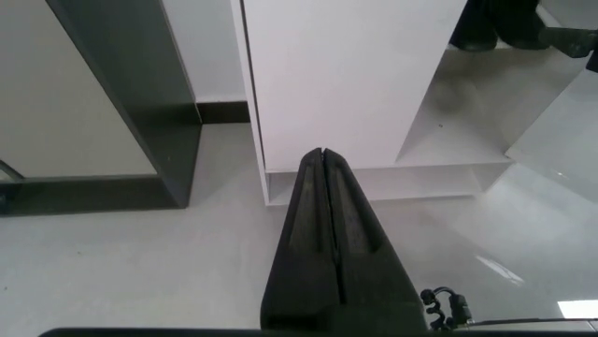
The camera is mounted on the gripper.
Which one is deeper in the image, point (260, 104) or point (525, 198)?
Point (525, 198)
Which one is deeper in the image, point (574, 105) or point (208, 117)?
Point (208, 117)
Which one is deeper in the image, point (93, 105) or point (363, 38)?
Point (93, 105)
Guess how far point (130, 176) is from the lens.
21.8 inches
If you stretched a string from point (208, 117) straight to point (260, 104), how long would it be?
16.7 inches
